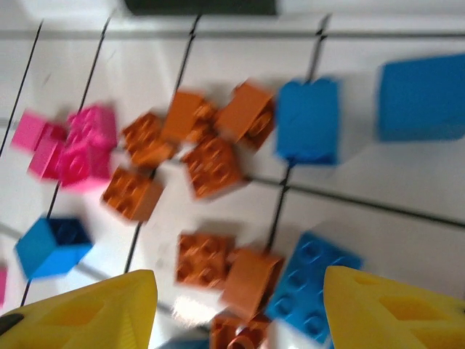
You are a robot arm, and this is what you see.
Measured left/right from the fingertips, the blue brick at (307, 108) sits 1.4 inches right.
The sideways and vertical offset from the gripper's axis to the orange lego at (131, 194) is 2.8 inches left and 0.9 inches down.
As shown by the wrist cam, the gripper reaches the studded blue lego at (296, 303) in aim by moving down.
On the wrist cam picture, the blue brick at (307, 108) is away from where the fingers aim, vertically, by 1.5 inches up.
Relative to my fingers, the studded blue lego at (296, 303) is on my right.
